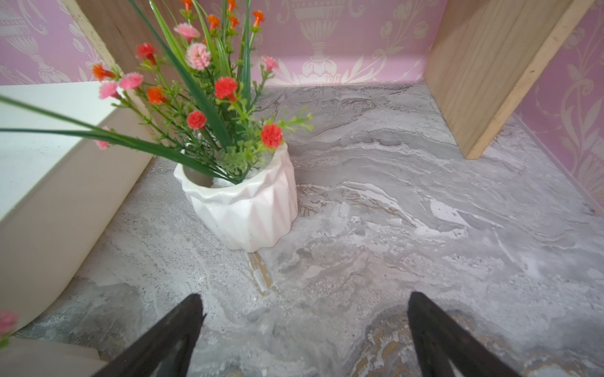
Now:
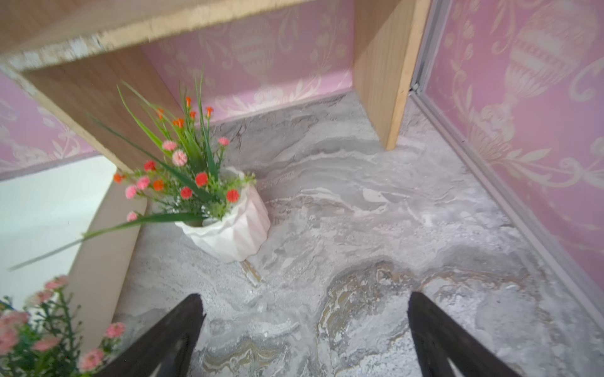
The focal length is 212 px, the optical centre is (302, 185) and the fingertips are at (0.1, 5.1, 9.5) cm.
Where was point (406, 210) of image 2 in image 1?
[497, 245]
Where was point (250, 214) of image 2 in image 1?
[279, 189]
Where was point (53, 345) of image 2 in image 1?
out of view
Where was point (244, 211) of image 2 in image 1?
[273, 182]
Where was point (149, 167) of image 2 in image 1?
[144, 54]
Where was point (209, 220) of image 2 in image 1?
[221, 181]
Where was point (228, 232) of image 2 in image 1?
[243, 206]
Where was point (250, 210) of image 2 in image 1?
[281, 184]
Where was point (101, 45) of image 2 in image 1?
out of view
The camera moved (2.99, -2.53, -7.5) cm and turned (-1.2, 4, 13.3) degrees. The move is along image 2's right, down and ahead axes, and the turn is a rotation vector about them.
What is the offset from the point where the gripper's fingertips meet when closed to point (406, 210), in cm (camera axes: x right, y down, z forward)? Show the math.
Match in image 1: (497, 245)
Lens distortion: small
Without the rotation = (497, 245) rotated by (1.2, -4, -13.3) degrees = (478, 195)
Parallax in x = 478 - 406 = 72 px
Pixels from centre = 478 - 302 = 176 px
Depth = (focal length * move right - pixels from centre * move ahead) / parallax = (212 * 2.99 - 176 * (-7.5)) / 72 = (633.88 - (-1320)) / 72 = 1953.88 / 72 = 27.1 cm
Right of the camera = (x - centre x) * depth / focal length = (406 - 302) * 27.1 / 212 = 13.3 cm
Down from the camera = (y - centre y) * depth / focal length = (210 - 185) * 27.1 / 212 = 3.2 cm
Offset = (right, down, depth) - fingertips = (13.3, 3.2, 27.1) - (0.1, 5.1, 9.5) = (13.2, -1.9, 17.6) cm
Between the fingers? no
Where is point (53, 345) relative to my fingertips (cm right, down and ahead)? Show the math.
Match in image 1: out of view, so can't triangulate
Estimated depth ~ 12.3 cm
Right of the camera ~ -14.4 cm
Down from the camera ~ 8.7 cm
Offset = (right, down, depth) - fingertips = (-14.4, 8.7, 12.3) - (0.1, 5.1, 9.5) = (-14.5, 3.6, 2.8) cm
Between the fingers? no
